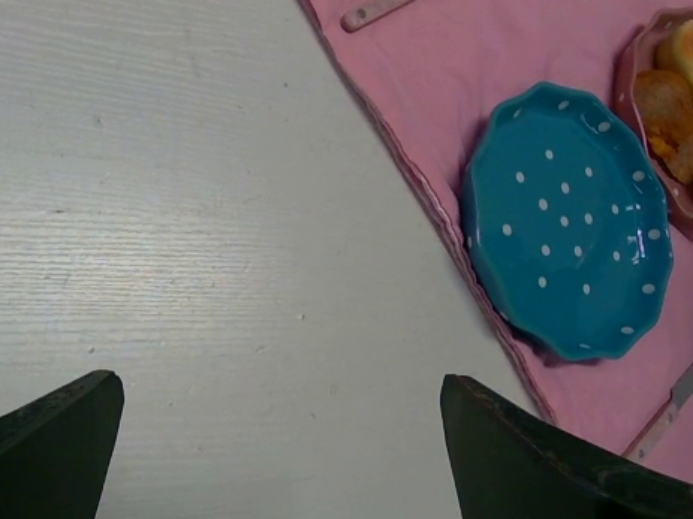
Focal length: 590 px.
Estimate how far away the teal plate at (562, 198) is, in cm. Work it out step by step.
Physical size ≈ 19.3 cm
Edge pixels: (505, 102), (629, 349)
Size in pixels = √((629 − 505)² + (349 − 102)²) = 276 px
Depth = focal length × physical size / size in pixels = 590 × 19.3 / 276 = 41.3 cm
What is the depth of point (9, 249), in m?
0.275
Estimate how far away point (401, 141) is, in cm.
36.5
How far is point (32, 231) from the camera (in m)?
0.280
